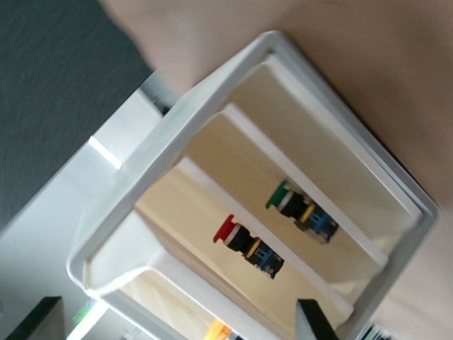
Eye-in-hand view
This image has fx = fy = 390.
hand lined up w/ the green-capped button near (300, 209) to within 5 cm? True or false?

false

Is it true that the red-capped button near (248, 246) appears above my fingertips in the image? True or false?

true

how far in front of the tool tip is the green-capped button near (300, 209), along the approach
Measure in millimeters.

about 260 mm

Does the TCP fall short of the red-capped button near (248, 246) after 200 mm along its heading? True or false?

true

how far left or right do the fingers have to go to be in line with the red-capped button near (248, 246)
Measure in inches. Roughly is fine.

2 in to the right

